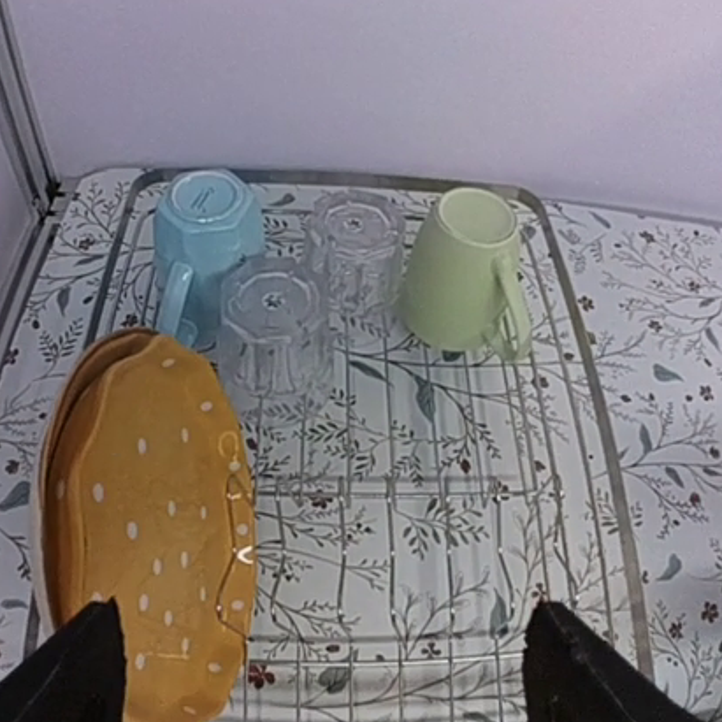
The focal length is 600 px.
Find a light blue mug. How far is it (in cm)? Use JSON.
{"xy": [206, 227], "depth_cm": 35.7}
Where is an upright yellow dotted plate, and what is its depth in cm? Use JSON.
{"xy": [153, 526], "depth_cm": 26.7}
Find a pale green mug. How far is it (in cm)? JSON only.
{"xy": [469, 271], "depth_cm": 37.9}
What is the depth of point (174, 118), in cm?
54.8
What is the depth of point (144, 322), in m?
0.477
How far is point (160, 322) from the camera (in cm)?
37.4
